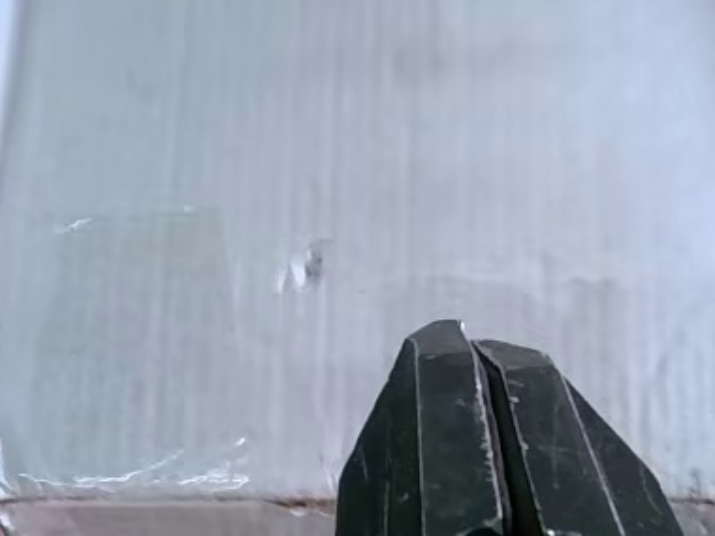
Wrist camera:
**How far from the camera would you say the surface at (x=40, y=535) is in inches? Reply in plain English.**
I'd say 6.0 inches.

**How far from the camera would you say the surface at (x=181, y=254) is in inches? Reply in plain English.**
I'd say 7.5 inches.

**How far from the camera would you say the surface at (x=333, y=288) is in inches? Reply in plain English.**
I'd say 7.3 inches.

